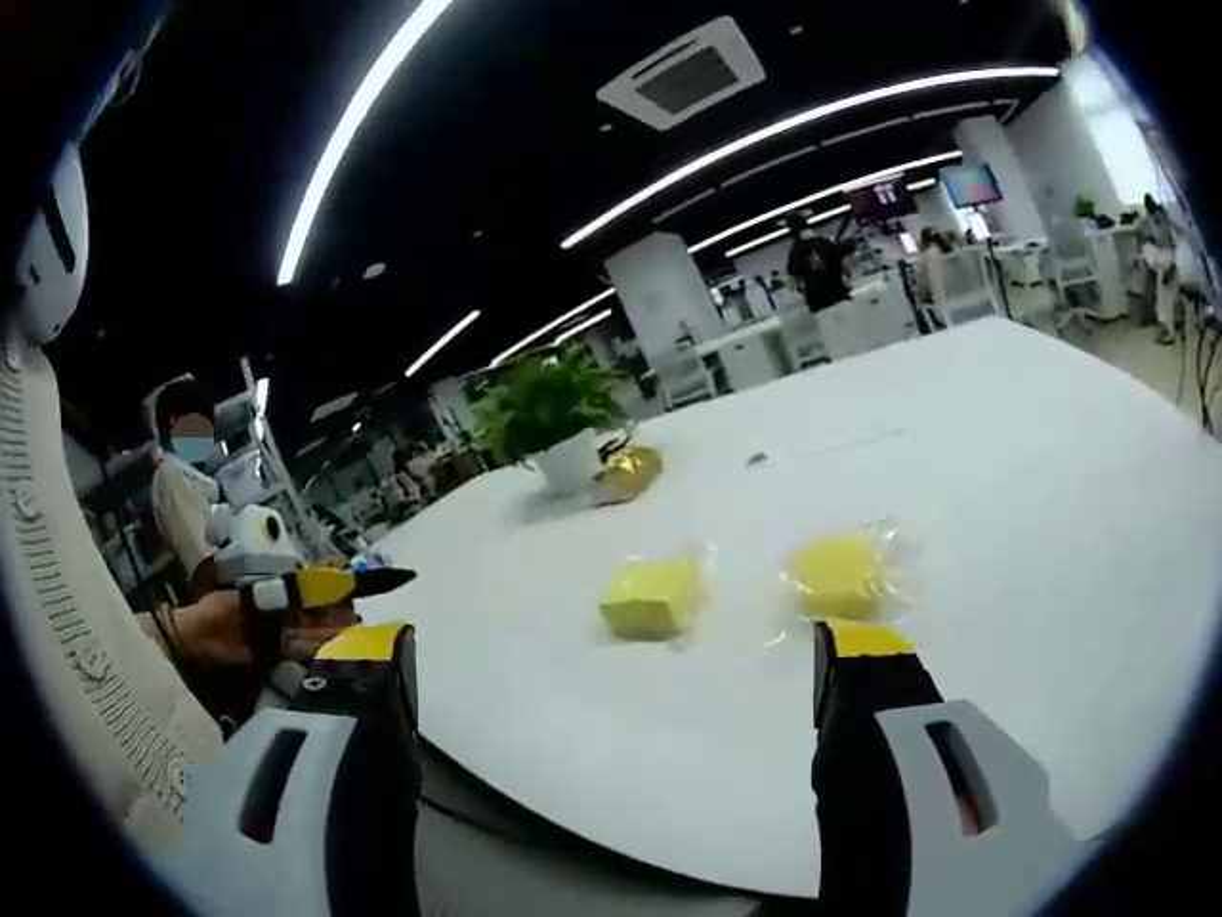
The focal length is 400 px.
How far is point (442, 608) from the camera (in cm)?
63.9
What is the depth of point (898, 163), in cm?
357.8
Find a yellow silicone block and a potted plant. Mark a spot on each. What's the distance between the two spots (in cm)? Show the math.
Yellow silicone block: at (652, 600), depth ≈ 35.7 cm
Potted plant: at (541, 409), depth ≈ 86.6 cm
Difference across the image ≈ 30.1 cm
Depth difference = 86.6 − 35.7 = 50.9 cm
Total distance = √(difference across the image² + depth difference²) = √(30.1² + 50.9²) = 59.1 cm
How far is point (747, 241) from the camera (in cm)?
502.2
